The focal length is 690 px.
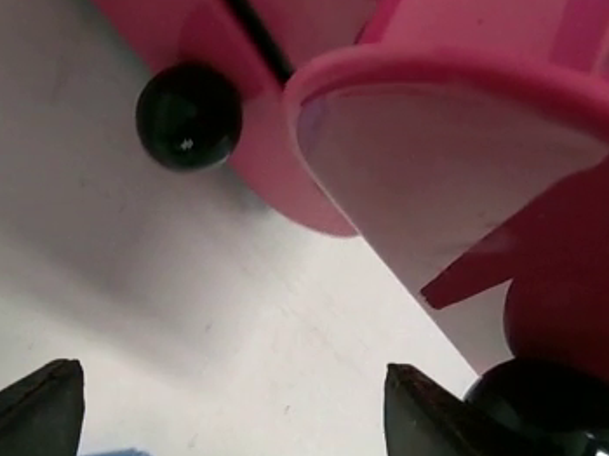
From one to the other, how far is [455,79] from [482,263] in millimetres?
40

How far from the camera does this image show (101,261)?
225 millimetres

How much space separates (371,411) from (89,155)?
28.1 cm

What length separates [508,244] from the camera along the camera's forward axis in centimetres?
9.2

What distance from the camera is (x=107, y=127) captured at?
215 mm

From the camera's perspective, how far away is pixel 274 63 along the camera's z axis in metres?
0.17

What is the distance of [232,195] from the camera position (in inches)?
10.77

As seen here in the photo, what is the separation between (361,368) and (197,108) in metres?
0.26

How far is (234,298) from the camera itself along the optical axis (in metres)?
0.29

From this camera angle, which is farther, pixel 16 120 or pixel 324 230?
pixel 324 230

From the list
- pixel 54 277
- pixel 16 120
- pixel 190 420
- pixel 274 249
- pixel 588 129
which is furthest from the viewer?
pixel 274 249

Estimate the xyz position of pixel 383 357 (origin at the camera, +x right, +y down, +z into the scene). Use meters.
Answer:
(0.049, 0.081, 0.426)

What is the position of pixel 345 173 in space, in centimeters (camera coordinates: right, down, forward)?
(0.6, -0.7, 9.7)

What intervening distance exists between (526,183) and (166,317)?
0.20 metres

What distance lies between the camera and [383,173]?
91 mm

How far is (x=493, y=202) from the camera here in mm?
84

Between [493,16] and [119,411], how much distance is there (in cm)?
21.4

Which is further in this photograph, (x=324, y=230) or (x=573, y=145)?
(x=324, y=230)

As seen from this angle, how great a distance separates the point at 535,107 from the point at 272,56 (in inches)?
4.57

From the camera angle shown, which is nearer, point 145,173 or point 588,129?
point 588,129

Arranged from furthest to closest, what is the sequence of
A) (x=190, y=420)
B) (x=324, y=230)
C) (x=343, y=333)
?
(x=343, y=333) > (x=190, y=420) > (x=324, y=230)

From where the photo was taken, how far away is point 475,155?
77 millimetres

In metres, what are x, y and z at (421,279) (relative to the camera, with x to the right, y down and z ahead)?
(0.020, 0.009, 0.119)
